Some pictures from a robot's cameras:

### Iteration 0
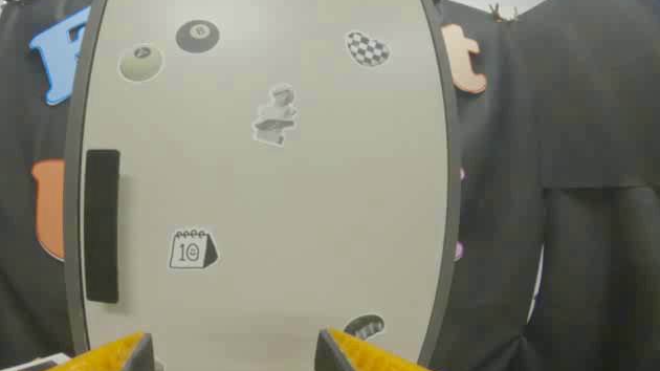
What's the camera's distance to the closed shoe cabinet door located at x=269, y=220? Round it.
Estimated at 30 centimetres.
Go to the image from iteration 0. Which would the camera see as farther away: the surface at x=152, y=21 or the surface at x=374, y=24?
The surface at x=374, y=24.
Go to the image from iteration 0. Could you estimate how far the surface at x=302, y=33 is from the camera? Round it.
31 centimetres from the camera.

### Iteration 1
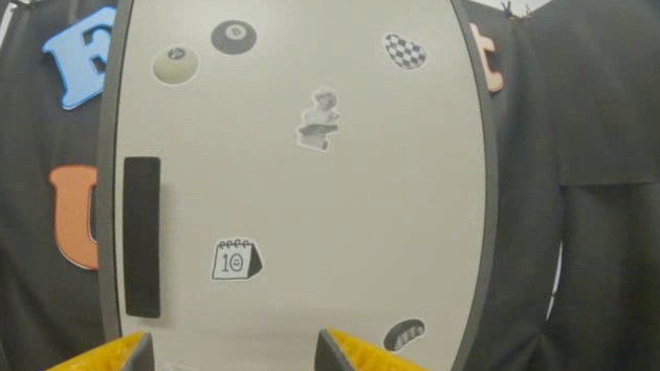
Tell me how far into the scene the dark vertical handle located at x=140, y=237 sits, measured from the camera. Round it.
Roughly 25 centimetres from the viewpoint.

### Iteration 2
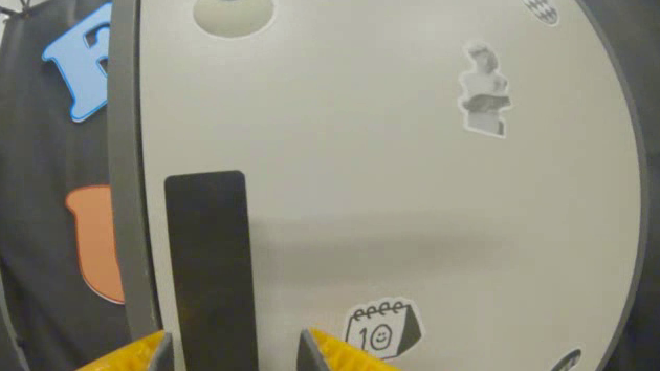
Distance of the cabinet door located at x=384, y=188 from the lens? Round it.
Around 16 centimetres.
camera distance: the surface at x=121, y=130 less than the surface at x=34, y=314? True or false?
True.
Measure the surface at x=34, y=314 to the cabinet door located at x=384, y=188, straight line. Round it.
Close to 111 centimetres.
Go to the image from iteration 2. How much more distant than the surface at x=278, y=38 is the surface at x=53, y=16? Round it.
About 53 centimetres.
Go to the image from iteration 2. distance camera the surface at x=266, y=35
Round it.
I'd say 16 centimetres.

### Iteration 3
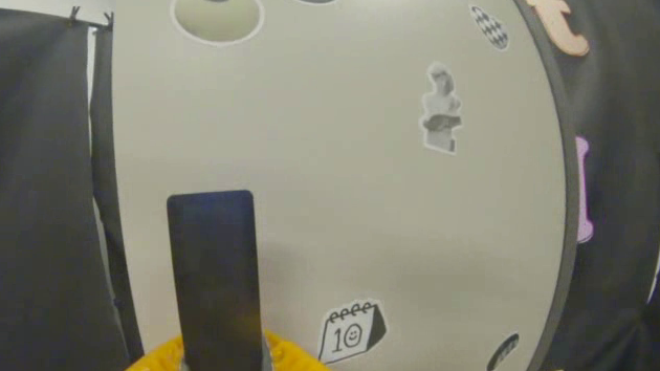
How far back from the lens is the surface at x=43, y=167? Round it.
Approximately 84 centimetres.
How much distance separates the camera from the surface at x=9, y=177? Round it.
71 centimetres, roughly.
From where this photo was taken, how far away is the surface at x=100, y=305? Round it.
Estimated at 97 centimetres.
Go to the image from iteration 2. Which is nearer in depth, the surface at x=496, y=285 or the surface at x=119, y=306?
That would be the surface at x=496, y=285.

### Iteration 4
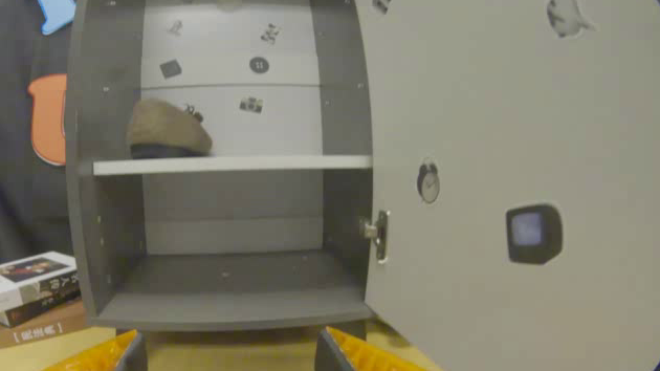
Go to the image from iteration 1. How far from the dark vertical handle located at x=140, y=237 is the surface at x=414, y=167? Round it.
Around 25 centimetres.
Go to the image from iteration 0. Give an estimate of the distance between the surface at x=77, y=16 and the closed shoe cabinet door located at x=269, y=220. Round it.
106 centimetres or so.
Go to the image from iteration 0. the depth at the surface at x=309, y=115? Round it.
It's roughly 31 centimetres from the lens.
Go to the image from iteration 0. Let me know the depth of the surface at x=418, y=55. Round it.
It's roughly 33 centimetres from the lens.
